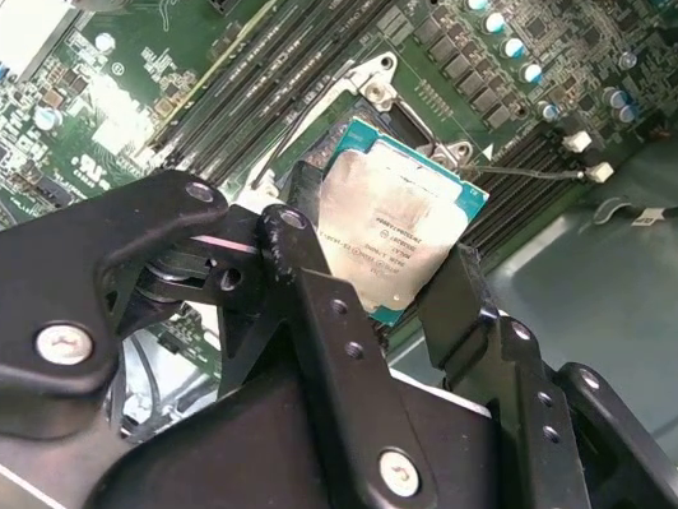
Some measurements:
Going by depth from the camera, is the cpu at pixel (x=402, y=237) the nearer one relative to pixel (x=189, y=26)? Yes.
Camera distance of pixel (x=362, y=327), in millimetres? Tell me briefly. The camera is separated from pixel (x=362, y=327) by 87 mm.
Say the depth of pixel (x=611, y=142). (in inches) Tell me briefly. In camera coordinates, pixel (x=611, y=142) has a depth of 9.8 in.
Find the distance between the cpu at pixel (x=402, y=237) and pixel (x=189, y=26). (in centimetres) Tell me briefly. The actual distance between the cpu at pixel (x=402, y=237) and pixel (x=189, y=26) is close to 14.7 cm.
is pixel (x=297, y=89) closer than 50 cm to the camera Yes.
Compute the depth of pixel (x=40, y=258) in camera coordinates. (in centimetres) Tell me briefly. Looking through the camera, pixel (x=40, y=258) is about 7.2 cm away.
